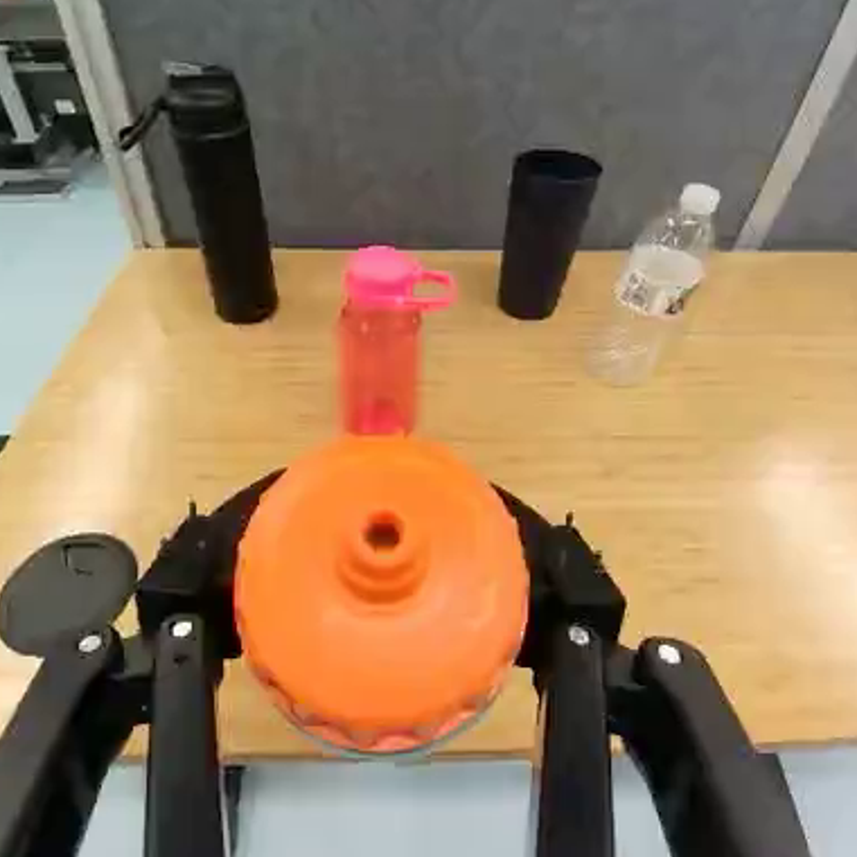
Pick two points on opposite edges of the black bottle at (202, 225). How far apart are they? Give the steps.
True span ~ 25.4 cm
Edge pixels: (170, 63), (222, 320)
Span in pixels = sqrt((222 - 170)**2 + (320 - 63)**2) = 262 px
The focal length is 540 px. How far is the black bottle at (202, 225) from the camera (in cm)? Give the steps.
Distance from the camera = focal length * true span / span in pixels = 540 * 25.4 / 262 = 52.4 cm
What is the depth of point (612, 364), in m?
0.544
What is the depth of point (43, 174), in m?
2.544
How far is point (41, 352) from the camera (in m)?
1.707
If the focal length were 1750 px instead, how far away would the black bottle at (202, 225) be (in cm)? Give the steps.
Distance from the camera = focal length * true span / span in pixels = 1750 * 25.4 / 262 = 169.7 cm
